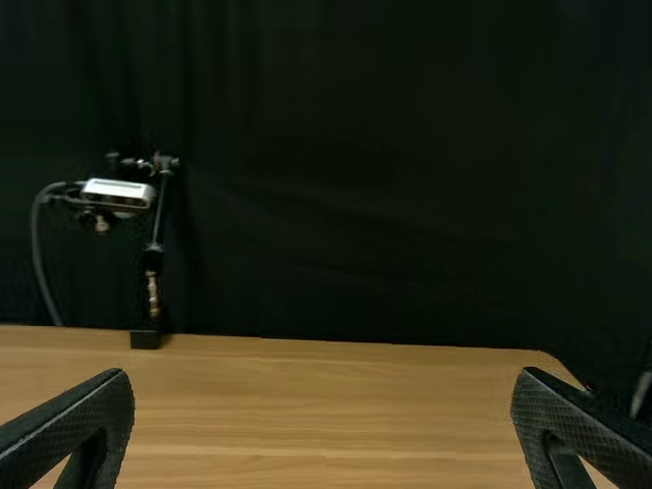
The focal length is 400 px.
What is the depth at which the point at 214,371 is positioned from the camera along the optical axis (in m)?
0.59

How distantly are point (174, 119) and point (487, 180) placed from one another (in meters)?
0.54

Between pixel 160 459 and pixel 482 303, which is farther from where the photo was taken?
pixel 482 303

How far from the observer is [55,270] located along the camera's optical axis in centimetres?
70.8

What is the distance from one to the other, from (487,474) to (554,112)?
0.56m

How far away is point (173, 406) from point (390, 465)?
0.944ft

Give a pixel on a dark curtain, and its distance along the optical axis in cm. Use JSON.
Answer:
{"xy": [387, 183], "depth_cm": 68.6}

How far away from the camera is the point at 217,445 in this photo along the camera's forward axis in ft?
1.55

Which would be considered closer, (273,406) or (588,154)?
(273,406)

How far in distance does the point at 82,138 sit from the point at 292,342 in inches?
19.38

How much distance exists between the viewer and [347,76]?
2.078 ft

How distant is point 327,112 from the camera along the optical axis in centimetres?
65.0

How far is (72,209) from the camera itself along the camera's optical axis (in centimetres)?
51.8

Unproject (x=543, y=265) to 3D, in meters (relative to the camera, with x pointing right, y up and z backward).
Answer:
(0.417, -0.035, -0.732)

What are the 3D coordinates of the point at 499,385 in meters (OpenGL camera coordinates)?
(0.281, -0.218, -0.614)

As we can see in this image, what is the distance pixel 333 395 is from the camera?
0.57 metres

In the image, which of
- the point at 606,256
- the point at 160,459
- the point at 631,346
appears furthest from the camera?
the point at 631,346

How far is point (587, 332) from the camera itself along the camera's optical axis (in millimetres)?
778
